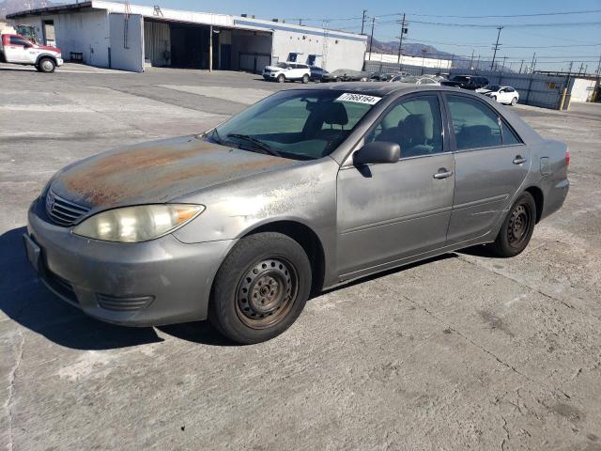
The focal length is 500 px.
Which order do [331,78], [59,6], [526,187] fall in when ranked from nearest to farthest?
[526,187] < [331,78] < [59,6]

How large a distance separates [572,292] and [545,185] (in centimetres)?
114

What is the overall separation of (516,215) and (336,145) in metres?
2.30

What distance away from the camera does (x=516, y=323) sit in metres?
3.54

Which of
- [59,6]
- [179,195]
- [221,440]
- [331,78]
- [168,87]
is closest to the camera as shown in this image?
[221,440]

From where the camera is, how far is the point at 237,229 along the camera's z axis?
2707mm

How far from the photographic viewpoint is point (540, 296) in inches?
158

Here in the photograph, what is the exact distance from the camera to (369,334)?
10.7 ft

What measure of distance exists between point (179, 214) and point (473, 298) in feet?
8.06

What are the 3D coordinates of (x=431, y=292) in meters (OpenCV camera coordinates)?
(1.04, 0.53, 3.93)

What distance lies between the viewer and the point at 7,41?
27.0 metres

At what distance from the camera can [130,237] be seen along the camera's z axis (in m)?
2.56

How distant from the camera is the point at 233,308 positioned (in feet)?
9.31

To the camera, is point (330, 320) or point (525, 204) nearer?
point (330, 320)

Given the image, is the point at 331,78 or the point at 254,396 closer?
the point at 254,396

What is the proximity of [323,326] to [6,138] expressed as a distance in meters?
8.41

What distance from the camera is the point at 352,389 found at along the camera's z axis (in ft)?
8.80

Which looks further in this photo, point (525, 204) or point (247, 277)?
point (525, 204)

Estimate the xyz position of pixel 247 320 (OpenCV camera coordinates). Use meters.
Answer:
(-0.32, 0.57, 2.97)

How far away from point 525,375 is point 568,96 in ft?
137

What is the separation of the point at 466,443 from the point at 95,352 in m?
2.05

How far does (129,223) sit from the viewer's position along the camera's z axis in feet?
8.50

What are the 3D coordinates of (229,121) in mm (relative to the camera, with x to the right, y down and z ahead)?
(-605, -886, 4227)
